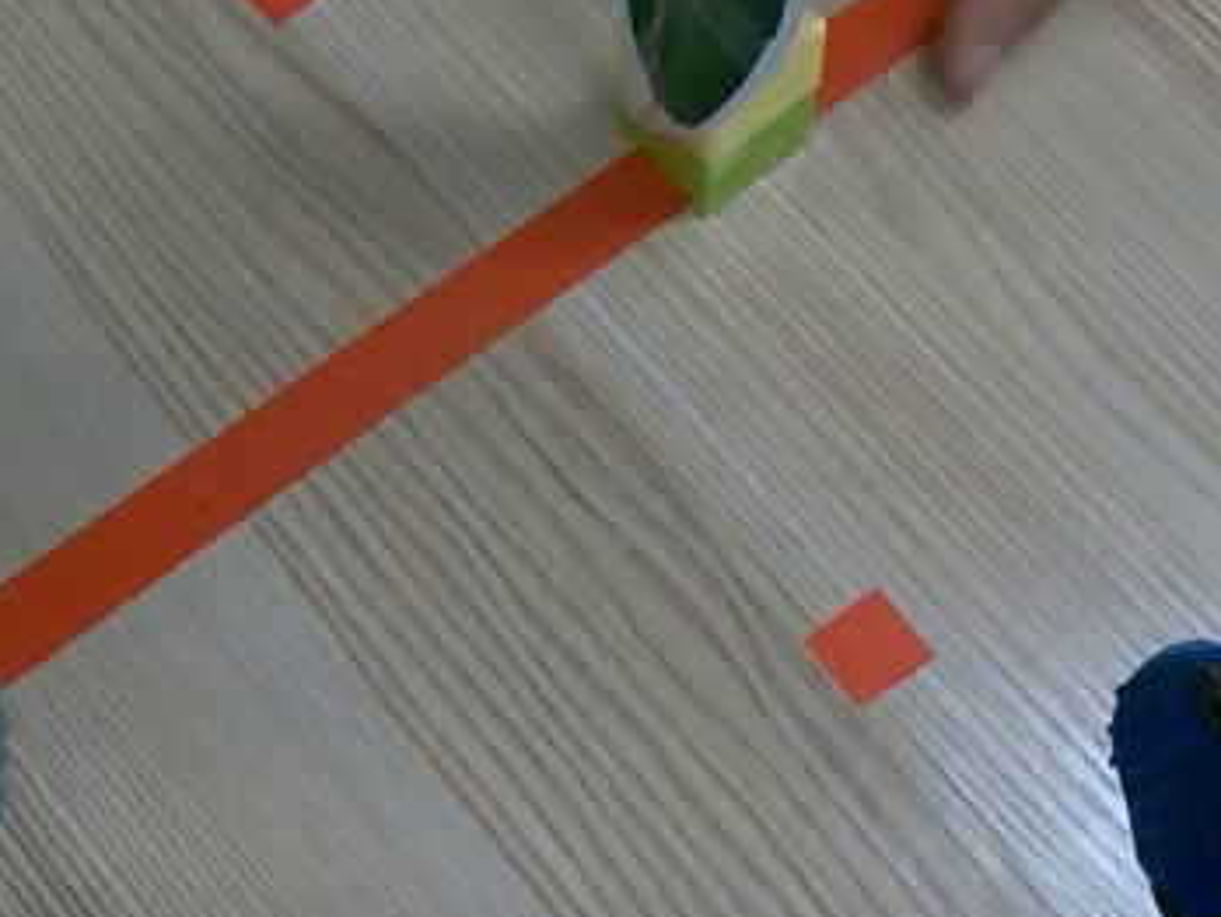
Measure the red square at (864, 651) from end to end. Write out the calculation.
True size ≈ 2.0 cm
Endpoints: (830, 678), (905, 621)
Size in the image = √((905 − 830)² + (678 − 621)²) = 94 px
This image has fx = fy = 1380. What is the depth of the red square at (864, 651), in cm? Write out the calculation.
Distance = focal length × true size / size in the image = 1380 × 2.0 / 94 = 29.4 cm
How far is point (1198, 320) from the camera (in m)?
0.309
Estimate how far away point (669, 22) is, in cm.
26.8
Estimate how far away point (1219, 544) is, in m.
0.294
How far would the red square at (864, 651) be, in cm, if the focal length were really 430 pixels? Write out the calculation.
Distance = focal length × true size / size in the image = 430 × 2.0 / 94 = 9.1 cm
